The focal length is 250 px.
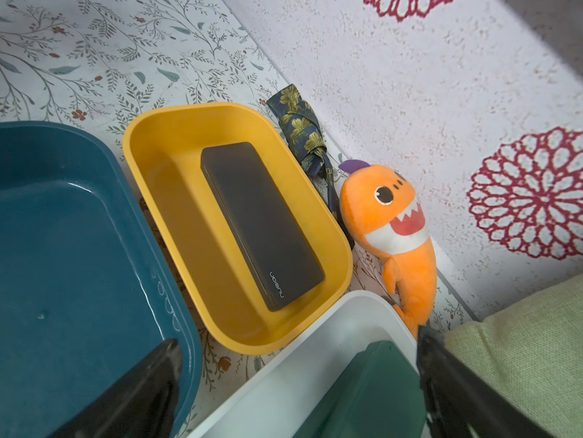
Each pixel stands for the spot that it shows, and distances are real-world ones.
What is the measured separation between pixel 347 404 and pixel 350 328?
0.088m

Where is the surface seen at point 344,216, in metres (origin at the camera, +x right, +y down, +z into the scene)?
(0.073, -0.003, 0.334)

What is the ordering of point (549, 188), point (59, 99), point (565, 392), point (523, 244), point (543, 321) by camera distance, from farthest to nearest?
point (523, 244) > point (549, 188) > point (59, 99) > point (543, 321) > point (565, 392)

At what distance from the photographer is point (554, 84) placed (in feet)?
0.915

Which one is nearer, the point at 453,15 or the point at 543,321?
the point at 543,321

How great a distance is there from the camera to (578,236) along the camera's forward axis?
31.3 cm

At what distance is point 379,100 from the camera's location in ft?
1.376

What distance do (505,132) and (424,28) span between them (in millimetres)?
180

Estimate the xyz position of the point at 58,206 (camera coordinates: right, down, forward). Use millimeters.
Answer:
(-217, -11, 236)

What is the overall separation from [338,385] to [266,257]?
0.462 feet

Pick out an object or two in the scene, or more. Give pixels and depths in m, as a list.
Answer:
- dark green case (365, 394): 0.222 m

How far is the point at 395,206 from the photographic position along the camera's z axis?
301 mm

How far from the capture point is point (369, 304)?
26.6cm

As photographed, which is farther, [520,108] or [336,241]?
[520,108]

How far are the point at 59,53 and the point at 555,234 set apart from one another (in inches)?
27.33

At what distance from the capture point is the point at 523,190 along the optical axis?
1.093 ft

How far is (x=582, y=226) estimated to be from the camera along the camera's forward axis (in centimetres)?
30.7

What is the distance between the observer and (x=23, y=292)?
203 mm
